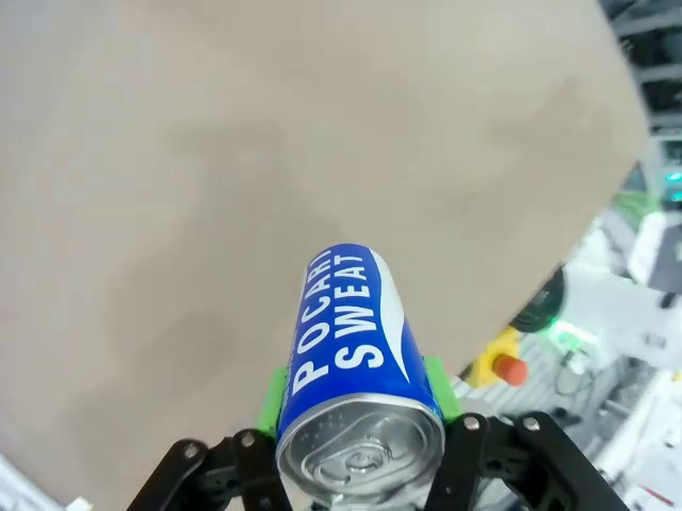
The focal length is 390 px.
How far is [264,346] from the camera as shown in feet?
1.003

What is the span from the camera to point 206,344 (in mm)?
289

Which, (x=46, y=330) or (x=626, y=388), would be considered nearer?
(x=46, y=330)

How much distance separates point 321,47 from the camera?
0.928ft

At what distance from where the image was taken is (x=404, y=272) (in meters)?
0.338

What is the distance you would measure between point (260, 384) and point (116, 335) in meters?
0.125

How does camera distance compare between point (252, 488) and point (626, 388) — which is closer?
point (252, 488)

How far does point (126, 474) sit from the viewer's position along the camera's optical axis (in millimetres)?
279

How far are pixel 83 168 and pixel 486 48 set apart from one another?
381 millimetres

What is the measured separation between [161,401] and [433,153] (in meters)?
0.317

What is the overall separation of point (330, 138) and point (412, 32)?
0.436 feet

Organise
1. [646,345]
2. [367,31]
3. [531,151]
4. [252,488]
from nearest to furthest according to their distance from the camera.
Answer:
[252,488]
[367,31]
[531,151]
[646,345]

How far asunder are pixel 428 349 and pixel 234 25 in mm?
335

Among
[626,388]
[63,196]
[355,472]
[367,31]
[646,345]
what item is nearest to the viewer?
[355,472]

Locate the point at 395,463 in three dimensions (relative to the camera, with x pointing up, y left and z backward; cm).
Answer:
(-5.9, -1.6, -10.3)

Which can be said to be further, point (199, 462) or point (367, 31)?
point (367, 31)

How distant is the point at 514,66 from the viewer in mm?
348

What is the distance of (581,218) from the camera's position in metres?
0.413

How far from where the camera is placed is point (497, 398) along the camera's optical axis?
58.8cm

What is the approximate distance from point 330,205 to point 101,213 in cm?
17.9

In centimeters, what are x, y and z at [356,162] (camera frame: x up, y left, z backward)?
(8.1, -1.2, -30.8)

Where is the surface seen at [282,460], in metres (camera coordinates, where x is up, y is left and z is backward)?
(-0.056, 0.017, -0.099)

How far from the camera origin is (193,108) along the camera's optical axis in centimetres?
25.9
